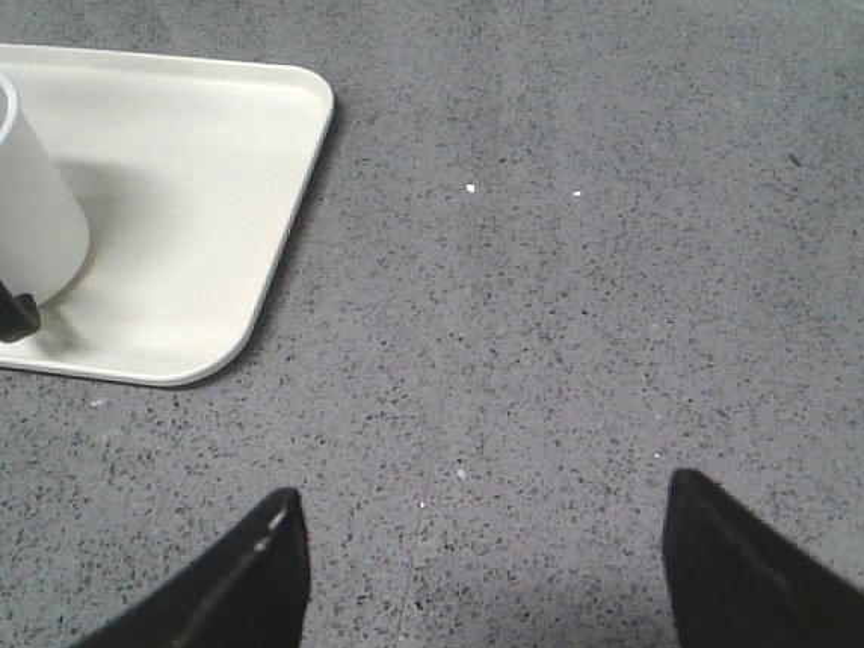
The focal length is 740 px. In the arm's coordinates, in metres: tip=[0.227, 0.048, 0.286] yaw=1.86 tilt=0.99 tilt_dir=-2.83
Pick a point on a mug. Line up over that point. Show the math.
Mug: at (46, 237)
Spot straight below the gripper: below the image
Error right in the image ~ -0.212 m
Error up in the image ~ 0.202 m
Image right, in the arm's axes = (cos(yaw), sin(yaw)) = (cos(1.86), sin(1.86)) = (-0.285, 0.958)
Image up, in the arm's axes = (-sin(yaw), cos(yaw)) = (-0.958, -0.285)
Move = error right * image right + error up * image up = -0.212 * (-0.285, 0.958) + 0.202 * (-0.958, -0.285) = (-0.133, -0.261) m
Target = tip + move = (0.227, 0.048) + (-0.133, -0.261) = (0.094, -0.213) m
Length of the move = sqrt((-0.133)**2 + (-0.261)**2) = 0.293 m
Lined up before the move (within 0.02 m)? 0.293 >= 0.02, so no
